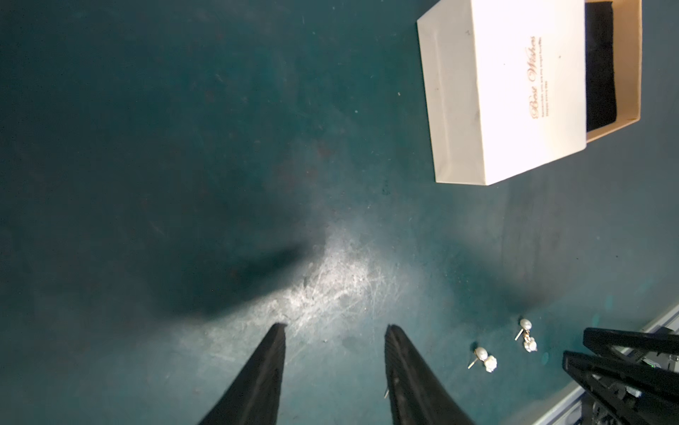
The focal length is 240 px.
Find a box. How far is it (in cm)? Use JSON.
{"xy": [503, 52], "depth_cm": 11.8}
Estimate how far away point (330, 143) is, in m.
0.127
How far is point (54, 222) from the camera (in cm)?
9.1
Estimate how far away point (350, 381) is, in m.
0.148
